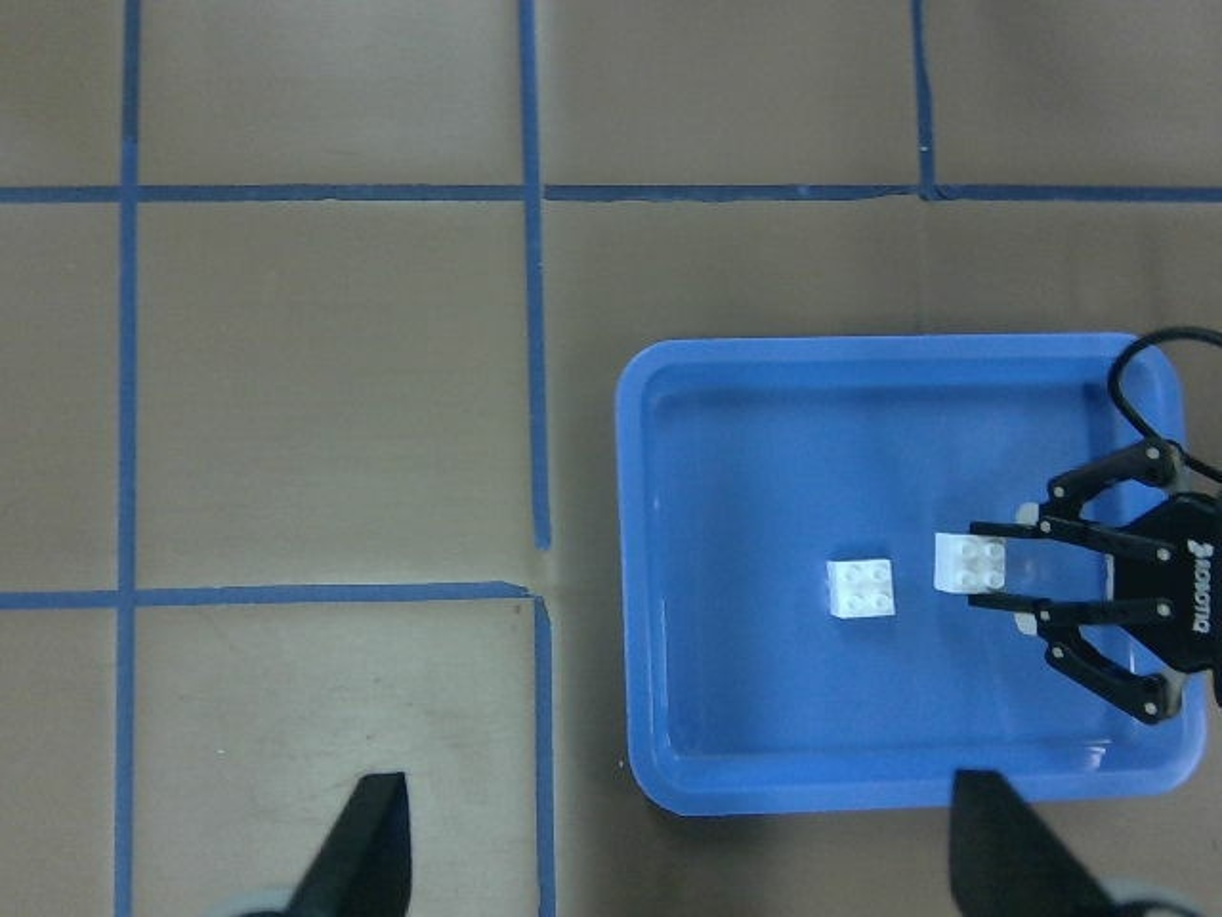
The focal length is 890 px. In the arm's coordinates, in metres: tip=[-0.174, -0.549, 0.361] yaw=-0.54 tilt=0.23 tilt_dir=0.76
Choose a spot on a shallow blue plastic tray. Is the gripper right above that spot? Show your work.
Shallow blue plastic tray: pixel (778, 457)
Going straight down, the gripper lands at: (605, 626)
Gap right in the picture: about 0.106 m
Gap up in the picture: about 0.098 m
Picture right, in the arm's axes = (cos(yaw), sin(yaw)) = (cos(-0.54), sin(-0.54)) = (0.858, -0.514)
Picture up, in the arm's axes = (-sin(yaw), cos(yaw)) = (0.514, 0.858)
Move = gap right * picture right + gap up * picture up = 0.106 * (0.858, -0.514) + 0.098 * (0.514, 0.858) = (0.141, 0.030) m
New position = tip + move = (-0.174, -0.549) + (0.141, 0.030) = (-0.033, -0.519) m
Length of the move = sqrt(0.141^2 + 0.030^2) = 0.144 m
Lined up (within 0.02 m)? 0.144 >= 0.02, so no
